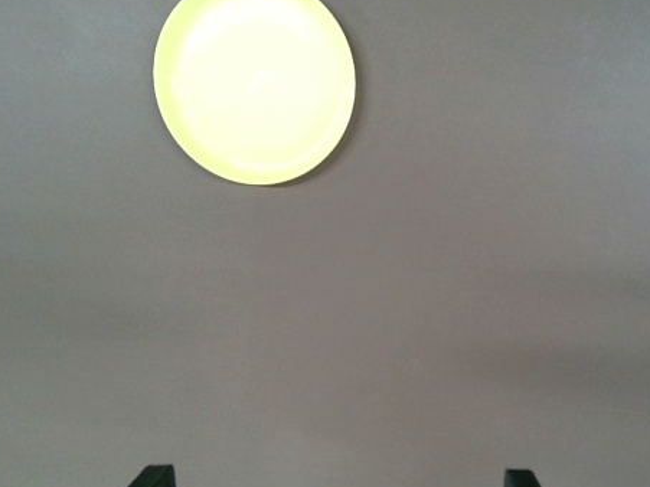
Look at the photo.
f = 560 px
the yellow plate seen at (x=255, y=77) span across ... 18.8 cm.
